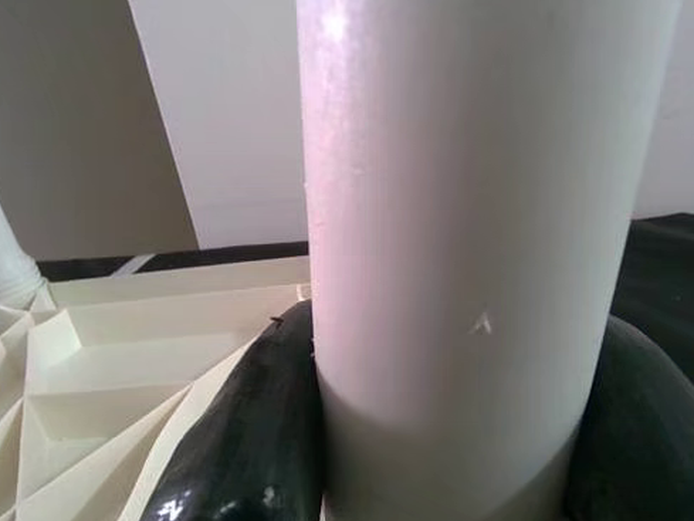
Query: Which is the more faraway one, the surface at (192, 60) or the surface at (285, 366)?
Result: surface at (192, 60)
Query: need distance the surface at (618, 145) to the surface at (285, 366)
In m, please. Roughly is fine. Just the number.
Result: 0.04
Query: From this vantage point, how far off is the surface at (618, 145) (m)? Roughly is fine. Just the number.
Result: 0.05
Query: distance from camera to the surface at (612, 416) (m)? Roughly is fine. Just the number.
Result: 0.06
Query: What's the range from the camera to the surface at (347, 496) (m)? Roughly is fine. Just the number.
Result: 0.07
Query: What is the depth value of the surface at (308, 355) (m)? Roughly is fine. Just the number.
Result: 0.07
